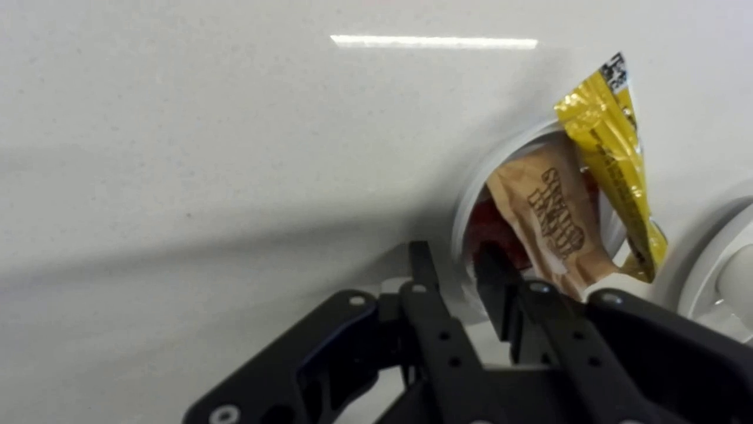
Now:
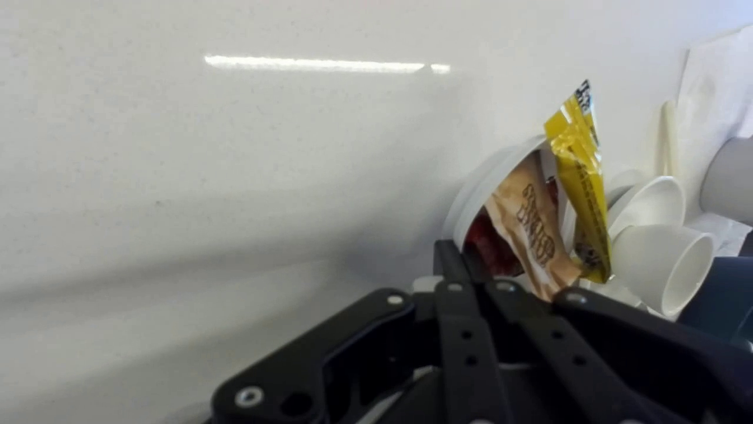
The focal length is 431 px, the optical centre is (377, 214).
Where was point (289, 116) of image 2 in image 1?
[331, 114]
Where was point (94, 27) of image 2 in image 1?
[109, 17]
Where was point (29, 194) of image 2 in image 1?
[51, 199]
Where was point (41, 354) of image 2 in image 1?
[72, 357]
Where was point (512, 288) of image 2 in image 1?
on the gripper
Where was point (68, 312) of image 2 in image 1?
[96, 318]
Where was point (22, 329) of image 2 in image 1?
[52, 333]
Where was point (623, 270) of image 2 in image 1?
[733, 296]
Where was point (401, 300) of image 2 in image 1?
on the gripper
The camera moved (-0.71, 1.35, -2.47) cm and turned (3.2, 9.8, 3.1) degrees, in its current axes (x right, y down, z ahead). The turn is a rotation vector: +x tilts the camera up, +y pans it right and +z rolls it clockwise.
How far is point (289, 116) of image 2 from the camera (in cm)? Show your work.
Match in image 1: (331, 114)
Lens distortion: small
Corrected for the turn = (331, 114) rotated by (-3.2, -9.8, -3.1) degrees = (250, 141)
Parallax in x = 250 - 289 = -39 px
Pixels from centre = 250 - 377 = -127 px
Depth = (focal length · move right - pixels from centre · move ahead) / parallax = (431 · (-0.71) - (-127) · (-2.47)) / (-39) = (-306.01 - 313.69) / (-39) = -619.7 / (-39) = 15.9 cm
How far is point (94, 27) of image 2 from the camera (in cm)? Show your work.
Match in image 1: (109, 17)
Lens distortion: small
Corrected for the turn = (109, 17) rotated by (-3.2, -9.8, -3.1) degrees = (-9, 39)
Parallax in x = -9 - 94 = -103 px
Pixels from centre = -9 - 377 = -386 px
Depth = (focal length · move right - pixels from centre · move ahead) / parallax = (431 · (-0.71) - (-386) · (-2.47)) / (-103) = (-306.01 - 953.42) / (-103) = -1259.43 / (-103) = 12.2 cm
